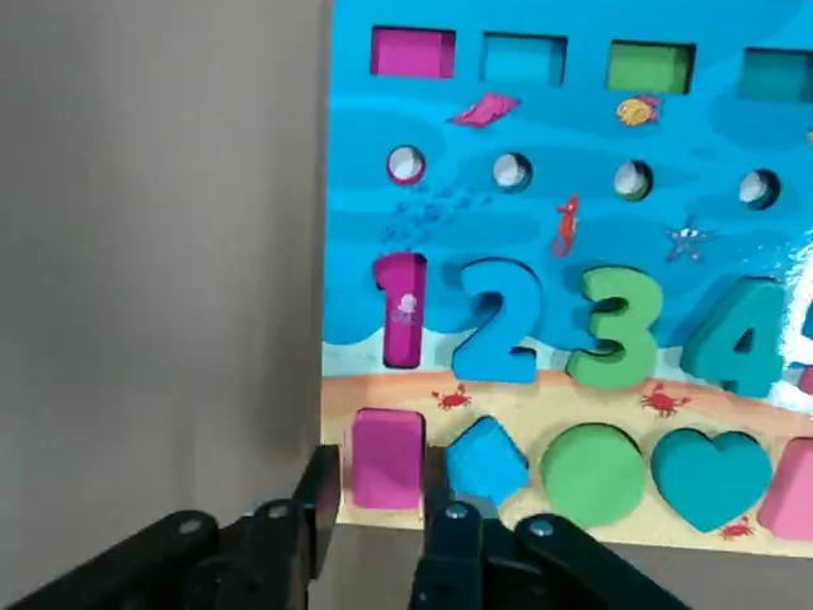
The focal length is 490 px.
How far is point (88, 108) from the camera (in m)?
0.165
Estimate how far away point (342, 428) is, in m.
0.179
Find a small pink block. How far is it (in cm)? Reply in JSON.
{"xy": [388, 437], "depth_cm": 17.4}
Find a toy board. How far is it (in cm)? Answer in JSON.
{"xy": [568, 263], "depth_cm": 16.7}
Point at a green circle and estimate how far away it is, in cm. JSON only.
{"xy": [593, 469], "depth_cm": 17.5}
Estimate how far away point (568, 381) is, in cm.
17.5
